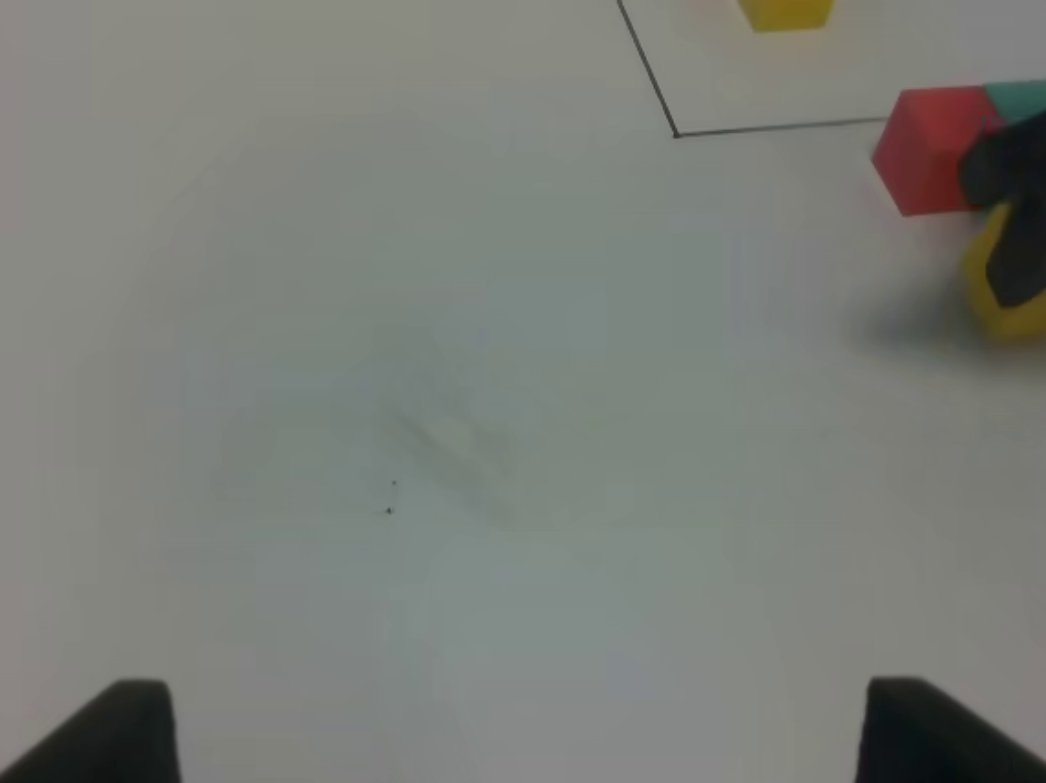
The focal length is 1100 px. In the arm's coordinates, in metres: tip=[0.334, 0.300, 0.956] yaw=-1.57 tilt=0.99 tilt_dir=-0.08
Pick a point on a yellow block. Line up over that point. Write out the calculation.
Yellow block: at (1019, 311)
Spot straight below the gripper: below the picture
Offset right in the picture ≈ 0.237 m
Offset up in the picture ≈ 0.253 m
Picture right, in the arm's axes = (cos(yaw), sin(yaw)) = (cos(-1.57), sin(-1.57)) = (0.001, -1.000)
Picture up, in the arm's axes = (-sin(yaw), cos(yaw)) = (1.000, 0.001)
Move = offset right · picture right + offset up · picture up = 0.237 · (0.001, -1.000) + 0.253 · (1.000, 0.001) = (0.253, -0.237) m
New position = tip + move = (0.334, 0.300) + (0.253, -0.237) = (0.587, 0.063) m
Distance to move = √(0.253² + (-0.237)²) = 0.347 m
Lined up already (within 0.02 m)? 0.347 ≥ 0.02, so no
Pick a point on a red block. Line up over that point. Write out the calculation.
Red block: at (931, 148)
Spot straight below the gripper: below the picture
Offset right in the picture ≈ 0.207 m
Offset up in the picture ≈ 0.325 m
Picture right, in the arm's axes = (cos(yaw), sin(yaw)) = (cos(-1.57), sin(-1.57)) = (0.001, -1.000)
Picture up, in the arm's axes = (-sin(yaw), cos(yaw)) = (1.000, 0.001)
Move = offset right · picture right + offset up · picture up = 0.207 · (0.001, -1.000) + 0.325 · (1.000, 0.001) = (0.325, -0.207) m
New position = tip + move = (0.334, 0.300) + (0.325, -0.207) = (0.659, 0.093) m
Distance to move = √(0.325² + (-0.207)²) = 0.385 m
Lined up already (within 0.02 m)? 0.385 ≥ 0.02, so no
